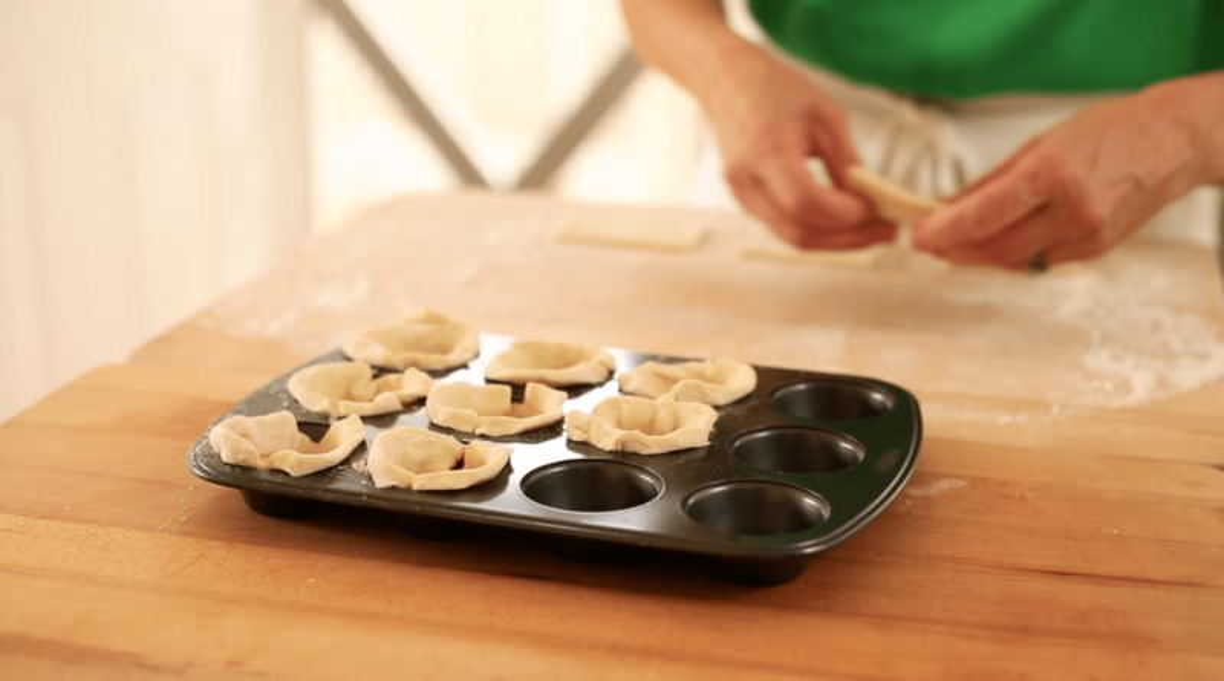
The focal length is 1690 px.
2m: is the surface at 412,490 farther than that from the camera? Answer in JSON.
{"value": false}

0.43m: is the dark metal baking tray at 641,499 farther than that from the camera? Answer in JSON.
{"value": true}

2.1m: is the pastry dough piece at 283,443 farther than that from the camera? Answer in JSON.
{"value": false}

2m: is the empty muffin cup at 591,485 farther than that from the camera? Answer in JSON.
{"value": false}

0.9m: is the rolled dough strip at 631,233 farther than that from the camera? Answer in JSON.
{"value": true}

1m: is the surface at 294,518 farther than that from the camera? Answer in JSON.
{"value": false}

